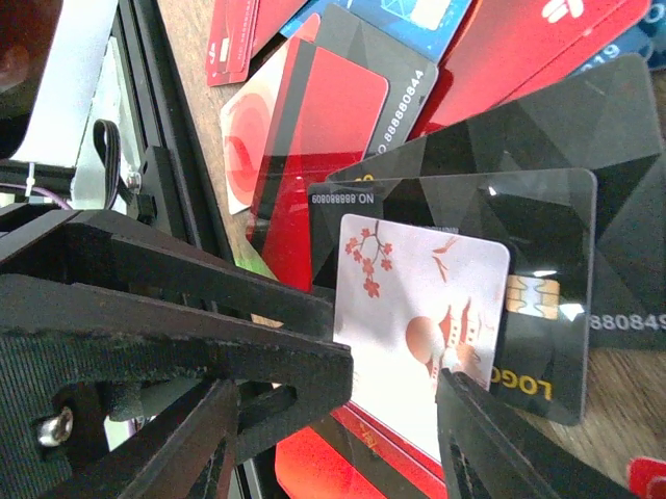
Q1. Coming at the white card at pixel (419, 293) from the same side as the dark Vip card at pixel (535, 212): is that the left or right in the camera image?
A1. right

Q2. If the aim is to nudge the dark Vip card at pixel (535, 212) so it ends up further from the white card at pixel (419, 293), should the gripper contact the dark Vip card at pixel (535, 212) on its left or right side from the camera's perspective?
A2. left

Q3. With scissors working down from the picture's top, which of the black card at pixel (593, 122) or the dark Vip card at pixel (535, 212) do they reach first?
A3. the black card

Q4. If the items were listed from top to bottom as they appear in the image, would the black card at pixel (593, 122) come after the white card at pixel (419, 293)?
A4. no

